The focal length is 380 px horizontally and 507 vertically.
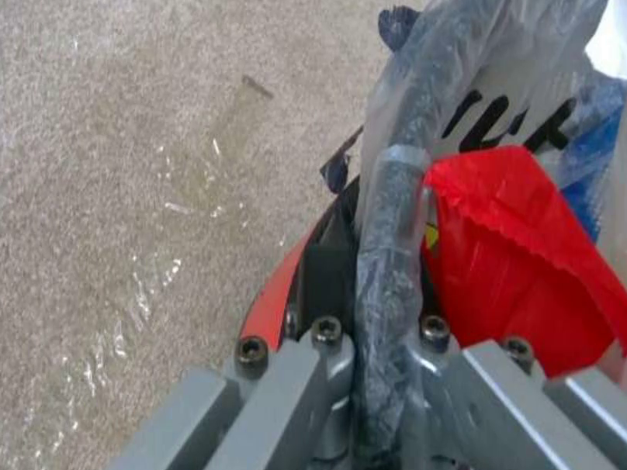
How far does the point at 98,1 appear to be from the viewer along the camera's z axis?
0.453 metres

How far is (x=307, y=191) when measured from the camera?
454mm

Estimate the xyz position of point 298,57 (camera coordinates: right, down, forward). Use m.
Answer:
(-0.021, -0.187, 0.533)

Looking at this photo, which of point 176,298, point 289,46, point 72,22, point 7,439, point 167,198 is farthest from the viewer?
point 289,46

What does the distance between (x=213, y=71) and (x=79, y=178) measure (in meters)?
0.183

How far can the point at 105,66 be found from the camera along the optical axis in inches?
16.68

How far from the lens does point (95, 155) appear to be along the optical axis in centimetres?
38.2

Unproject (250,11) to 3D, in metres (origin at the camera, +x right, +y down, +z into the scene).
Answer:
(-0.088, -0.236, 0.534)

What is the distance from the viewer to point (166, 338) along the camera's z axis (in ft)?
1.123

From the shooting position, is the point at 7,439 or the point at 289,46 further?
the point at 289,46

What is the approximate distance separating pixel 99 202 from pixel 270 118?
206 mm

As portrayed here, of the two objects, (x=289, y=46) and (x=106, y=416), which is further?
(x=289, y=46)

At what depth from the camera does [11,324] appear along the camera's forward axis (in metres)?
0.307

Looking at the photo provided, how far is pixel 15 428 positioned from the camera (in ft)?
0.931

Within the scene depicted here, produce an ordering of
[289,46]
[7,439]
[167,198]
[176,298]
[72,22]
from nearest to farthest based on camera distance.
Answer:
[7,439]
[176,298]
[167,198]
[72,22]
[289,46]

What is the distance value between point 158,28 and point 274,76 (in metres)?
0.147

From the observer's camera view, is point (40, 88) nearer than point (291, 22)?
Yes

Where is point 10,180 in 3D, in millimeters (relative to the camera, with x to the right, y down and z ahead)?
(-275, -37, 346)

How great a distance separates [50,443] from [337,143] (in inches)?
14.76

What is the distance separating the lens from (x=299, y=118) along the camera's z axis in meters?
0.492

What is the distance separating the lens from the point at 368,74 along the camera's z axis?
0.570 meters

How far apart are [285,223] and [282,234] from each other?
0.039ft

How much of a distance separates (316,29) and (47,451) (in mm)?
498
